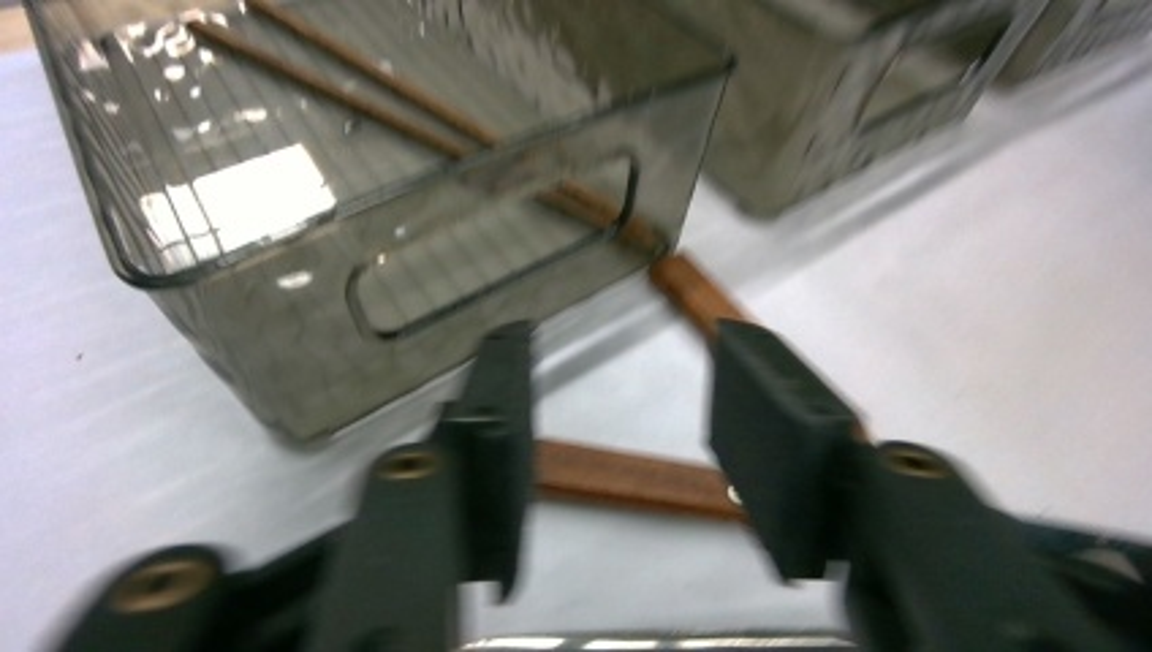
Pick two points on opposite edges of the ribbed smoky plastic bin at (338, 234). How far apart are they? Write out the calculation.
Real size ≈ 15.5 cm
Opposite edges: (96, 221), (680, 221)
Size in the image = 680 - 96 = 584 px
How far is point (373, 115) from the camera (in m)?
0.254
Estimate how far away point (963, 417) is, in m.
0.187
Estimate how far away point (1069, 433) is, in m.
0.186
